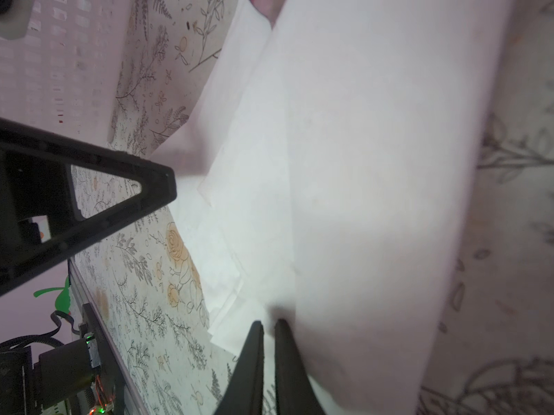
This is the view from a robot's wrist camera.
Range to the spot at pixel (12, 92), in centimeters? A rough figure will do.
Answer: 17
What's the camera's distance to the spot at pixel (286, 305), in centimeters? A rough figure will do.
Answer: 10
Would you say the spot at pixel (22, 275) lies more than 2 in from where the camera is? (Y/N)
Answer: Y
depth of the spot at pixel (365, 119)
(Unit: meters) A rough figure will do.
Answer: 0.06
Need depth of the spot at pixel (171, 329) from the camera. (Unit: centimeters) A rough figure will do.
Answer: 18
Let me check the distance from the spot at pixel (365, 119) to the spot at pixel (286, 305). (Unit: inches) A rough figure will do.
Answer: 3
